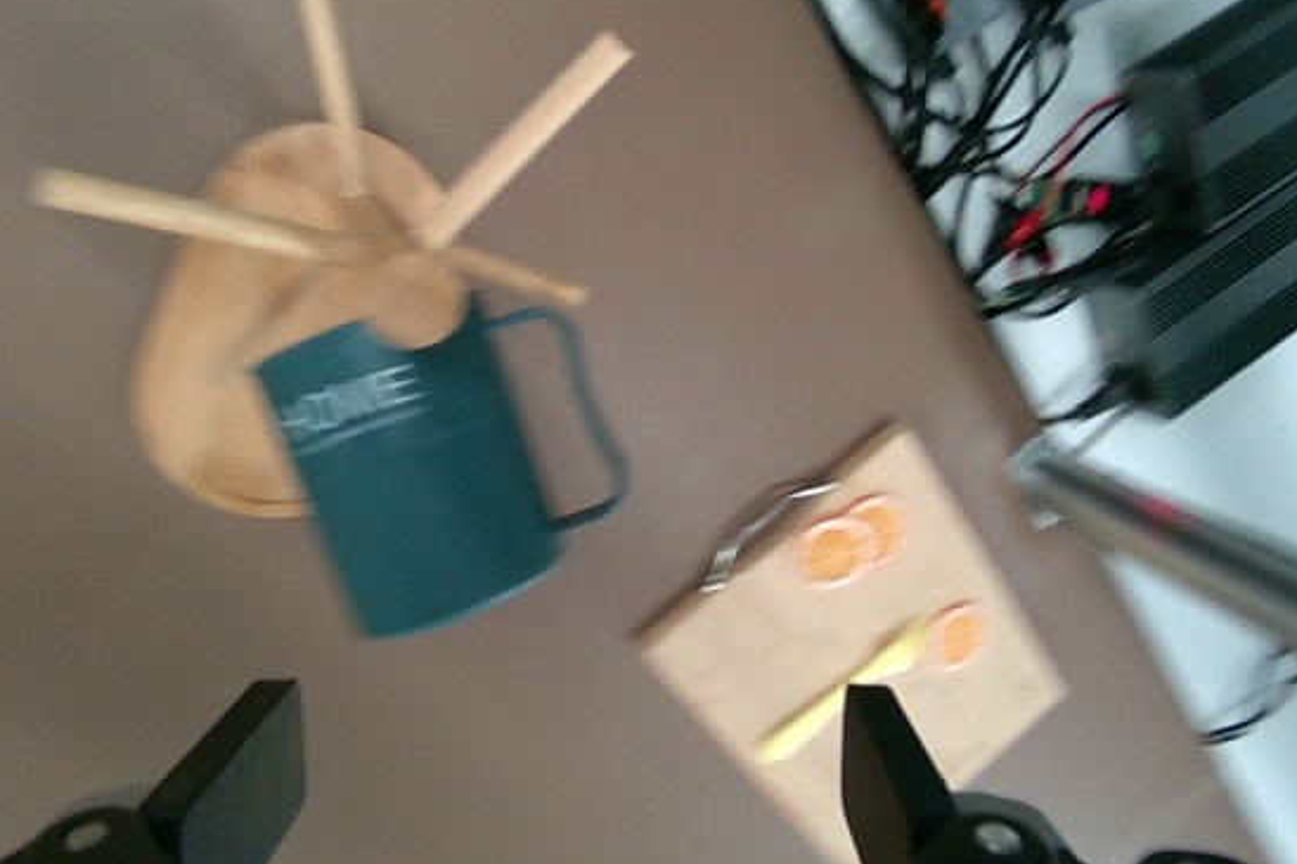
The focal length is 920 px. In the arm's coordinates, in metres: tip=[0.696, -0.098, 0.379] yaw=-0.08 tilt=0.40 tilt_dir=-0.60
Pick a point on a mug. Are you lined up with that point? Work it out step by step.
Mug: at (422, 488)
Where the gripper would land: (449, 485)
Gap right in the picture ~ -0.008 m
Gap up in the picture ~ -0.001 m
Picture right, in the arm's axes = (cos(yaw), sin(yaw)) = (cos(-0.08), sin(-0.08)) = (0.997, -0.080)
Picture up, in the arm's axes = (-sin(yaw), cos(yaw)) = (0.080, 0.997)
Move = gap right * picture right + gap up * picture up = -0.008 * (0.997, -0.080) + (-0.001) * (0.080, 0.997) = (-0.008, 0.000) m
New position = tip + move = (0.696, -0.098) + (-0.008, 0.000) = (0.688, -0.098) m
Distance to move = sqrt((-0.008)**2 + 0.000**2) = 0.008 m
Lined up (within 0.02 m)? 0.008 < 0.02, so yes
